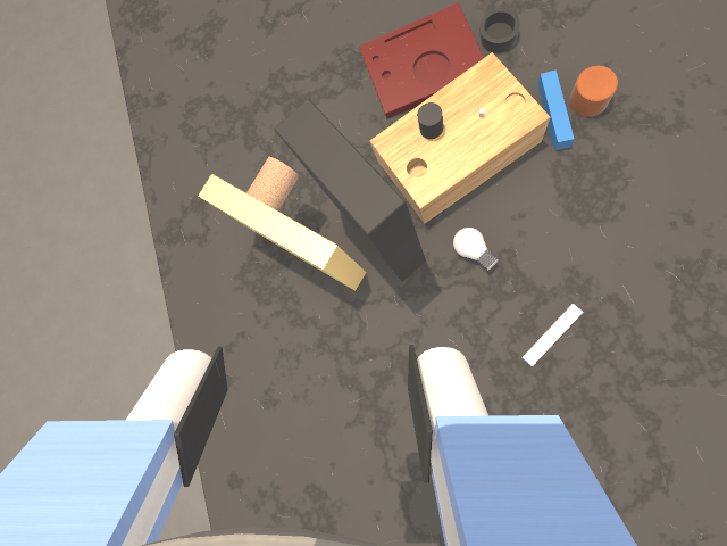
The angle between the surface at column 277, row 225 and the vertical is 90°.
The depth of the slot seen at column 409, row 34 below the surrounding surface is 0.004 meters.
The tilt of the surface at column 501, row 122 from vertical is 90°.
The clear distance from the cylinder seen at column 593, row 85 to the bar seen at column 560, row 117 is 0.010 meters.
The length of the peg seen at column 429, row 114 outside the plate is 0.025 meters.
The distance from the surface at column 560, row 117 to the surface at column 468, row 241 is 0.145 meters.
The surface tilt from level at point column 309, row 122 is 0°.
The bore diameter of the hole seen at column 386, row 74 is 0.010 meters.
